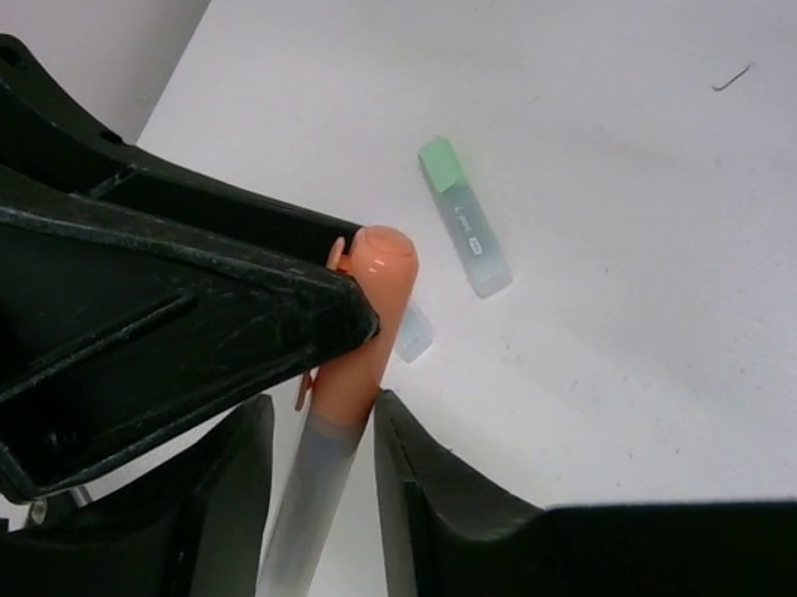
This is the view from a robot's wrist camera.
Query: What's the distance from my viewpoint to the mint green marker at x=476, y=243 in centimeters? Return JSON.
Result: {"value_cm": 37.1}
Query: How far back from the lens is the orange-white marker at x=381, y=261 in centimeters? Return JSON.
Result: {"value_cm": 12.2}
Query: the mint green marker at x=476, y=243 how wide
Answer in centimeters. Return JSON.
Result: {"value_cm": 2.5}
